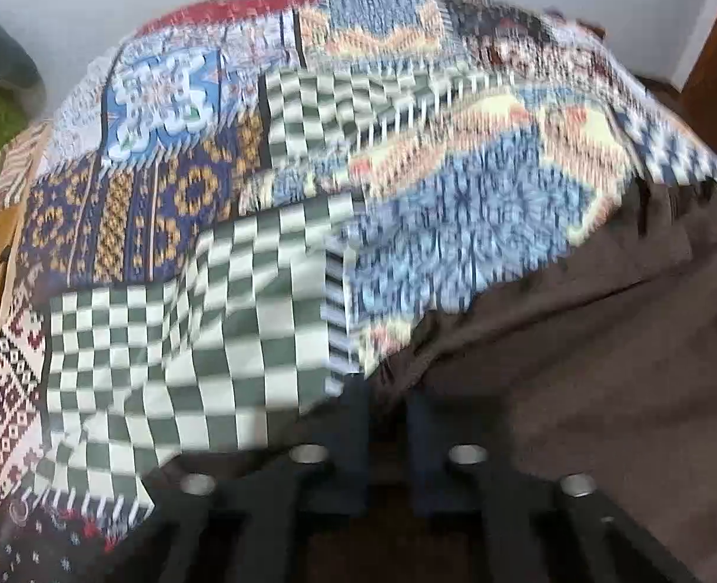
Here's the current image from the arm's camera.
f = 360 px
(1) Measured from the camera, is the point at column 254, row 256 farther than the point at column 477, row 505?
Solution: yes
(2) I want to know how far the point at column 622, row 194 is from the camera. Answer in inches.
Solution: About 5.8 in.
(3) What distance is the point at column 568, row 219 from the camera at, in inches?
Solution: The camera is 5.8 in from the point at column 568, row 219.
(4) What's the camera depth reading for the point at column 119, row 505, in inches?
Solution: 4.8 in from the camera.
(5) what depth is the point at column 498, row 294 at
Answer in inches.
Solution: Estimated at 5.3 in.
(6) For this image, determine the depth of the point at column 164, row 28. Answer in inches.
Solution: About 12.0 in.
(7) Give an estimate of the distance between the point at column 622, row 194 and the point at column 164, row 28. Answer in inches.
Solution: Close to 19.2 in.
